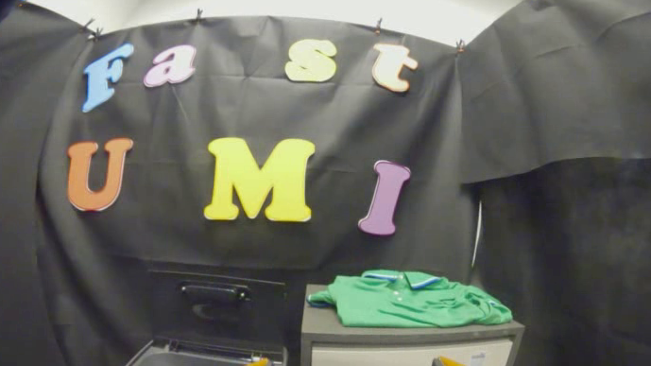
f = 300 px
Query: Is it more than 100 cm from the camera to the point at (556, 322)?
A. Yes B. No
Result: B. No
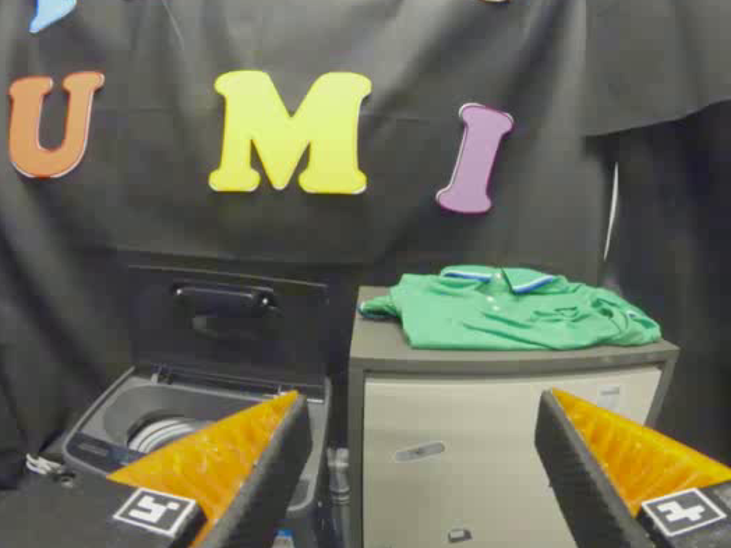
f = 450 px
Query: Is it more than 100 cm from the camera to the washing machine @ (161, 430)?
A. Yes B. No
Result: B. No
